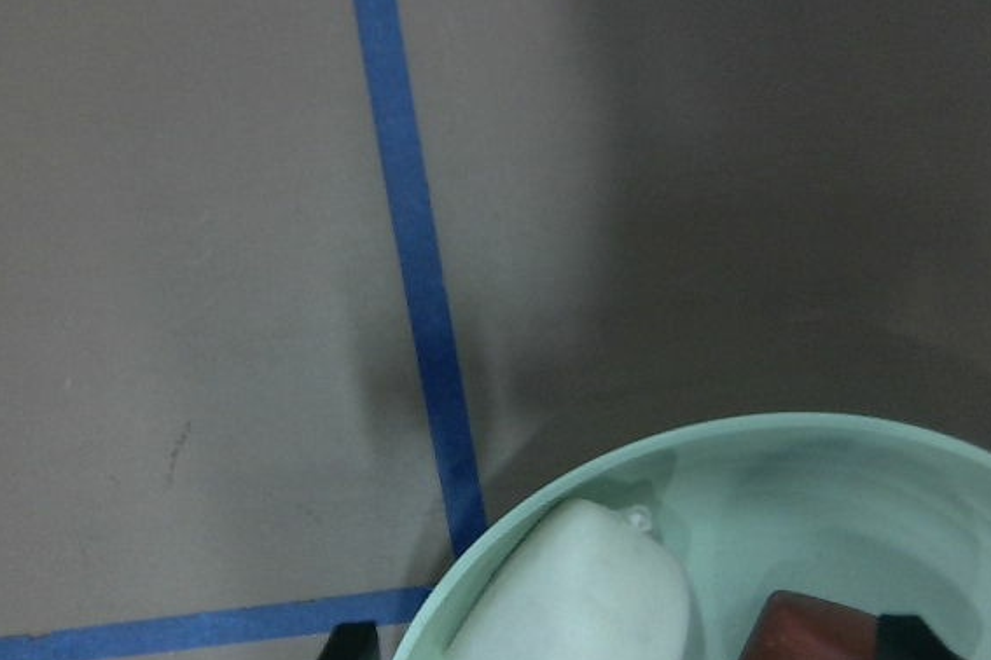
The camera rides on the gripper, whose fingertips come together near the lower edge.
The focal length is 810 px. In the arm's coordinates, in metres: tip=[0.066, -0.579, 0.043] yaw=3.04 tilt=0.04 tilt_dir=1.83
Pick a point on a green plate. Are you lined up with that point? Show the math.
Green plate: at (871, 514)
Spot straight below the gripper: (615, 603)
Gap right in the picture ≈ 0.067 m
Gap up in the picture ≈ 0.008 m
Picture right, in the arm's axes = (cos(yaw), sin(yaw)) = (cos(3.04), sin(3.04)) = (-0.995, 0.101)
Picture up, in the arm's axes = (-sin(yaw), cos(yaw)) = (-0.101, -0.995)
Move = gap right × picture right + gap up × picture up = 0.067 × (-0.995, 0.101) + 0.008 × (-0.101, -0.995) = (-0.067, -0.001) m
Target = tip + move = (0.066, -0.579) + (-0.067, -0.001) = (-0.001, -0.580) m
Length of the move = √((-0.067)² + (-0.001)²) = 0.067 m
Lined up (within 0.02 m)? 0.067 ≥ 0.02, so no
